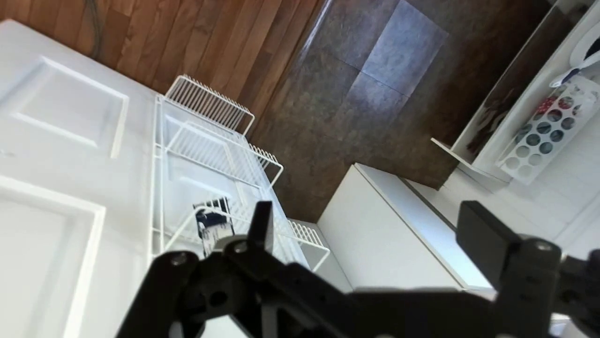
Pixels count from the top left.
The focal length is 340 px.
Quick one: depth of the white cabinet at pixel 388,234 in centimetres?
=> 125.9 centimeters
Depth check: is the spot at pixel 292,307 in front of the spot at pixel 333,19 from the camera's point of view?
=> yes
The spot at pixel 472,64 is how far from the camera in centimetres?
=> 148.1 centimeters
